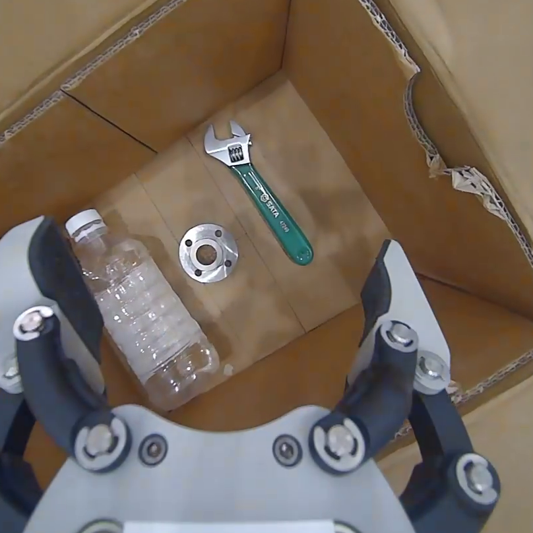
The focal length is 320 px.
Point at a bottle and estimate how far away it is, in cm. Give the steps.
Pixel: (142, 316)
Edge pixels: (77, 214), (196, 395)
Apparent span = √((196 - 77)² + (395 - 214)²) = 217 px
Actual span ≈ 20.8 cm
Distance = focal length · actual span / apparent span = 320 · 20.8 / 217 = 30.7 cm
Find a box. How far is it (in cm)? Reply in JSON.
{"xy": [181, 73], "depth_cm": 20.9}
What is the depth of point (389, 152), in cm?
20.7
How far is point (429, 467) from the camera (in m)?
0.069
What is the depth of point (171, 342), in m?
0.298
